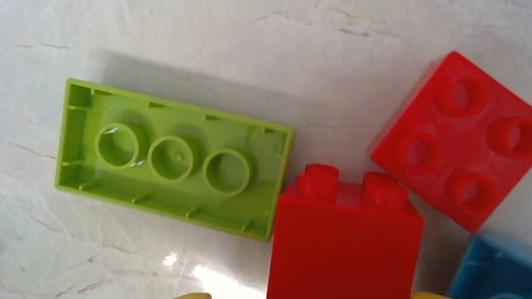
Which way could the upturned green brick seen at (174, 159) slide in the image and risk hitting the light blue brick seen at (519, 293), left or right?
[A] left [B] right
B
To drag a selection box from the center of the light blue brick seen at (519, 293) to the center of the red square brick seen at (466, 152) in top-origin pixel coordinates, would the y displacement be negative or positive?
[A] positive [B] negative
B
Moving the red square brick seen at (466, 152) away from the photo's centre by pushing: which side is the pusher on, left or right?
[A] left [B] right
A
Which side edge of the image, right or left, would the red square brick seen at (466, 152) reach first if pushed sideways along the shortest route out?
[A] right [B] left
A
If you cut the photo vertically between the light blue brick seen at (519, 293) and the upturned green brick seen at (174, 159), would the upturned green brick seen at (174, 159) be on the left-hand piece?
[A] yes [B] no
A
